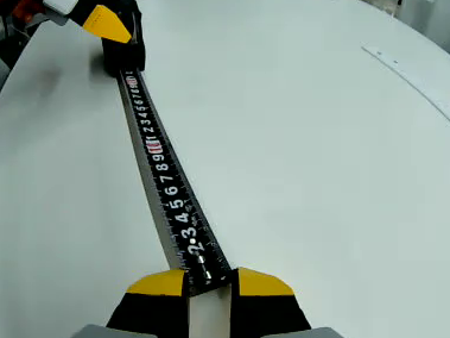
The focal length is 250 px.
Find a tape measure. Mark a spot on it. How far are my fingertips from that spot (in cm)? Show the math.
Where the fingertips would meet: at (219, 259), depth ≈ 12.5 cm
Tape measure: at (182, 225), depth ≈ 12.7 cm
Ahead = object depth - fingertip depth = 12.7 - 12.5 = 0.2 cm
Right of the fingertips ≈ -2.0 cm
Down from the fingertips ≈ -1.9 cm
Total distance = sqrt(ahead^2 + right^2 + down^2) = sqrt(0.2^2 + (-2.0)^2 + (-1.9)^2) = 2.8 cm
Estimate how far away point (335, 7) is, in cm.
57.5
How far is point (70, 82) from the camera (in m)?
0.250
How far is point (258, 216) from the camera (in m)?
0.151
